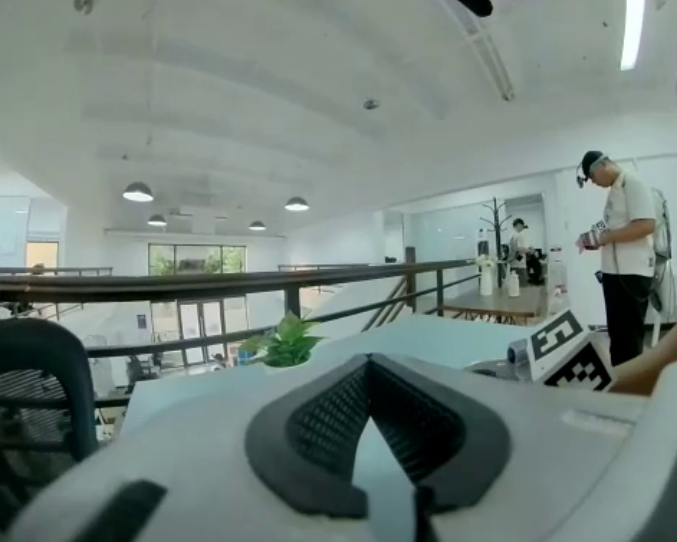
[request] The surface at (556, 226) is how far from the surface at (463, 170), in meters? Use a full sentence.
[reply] In the real scene, the surface at (463, 170) and the surface at (556, 226) are separated by 2.085 m, point to point.
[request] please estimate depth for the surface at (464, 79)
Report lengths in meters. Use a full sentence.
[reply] The camera sees the surface at (464, 79) at a depth of 2.121 m.
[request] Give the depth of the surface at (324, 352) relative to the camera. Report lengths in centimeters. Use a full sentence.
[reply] The surface at (324, 352) is at a depth of 73.5 cm.
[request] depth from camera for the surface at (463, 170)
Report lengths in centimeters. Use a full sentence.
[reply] Along the camera's viewing axis, the surface at (463, 170) is 289.2 cm out.
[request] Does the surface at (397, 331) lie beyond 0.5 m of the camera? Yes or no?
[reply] Yes
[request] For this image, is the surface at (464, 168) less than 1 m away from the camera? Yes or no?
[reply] No
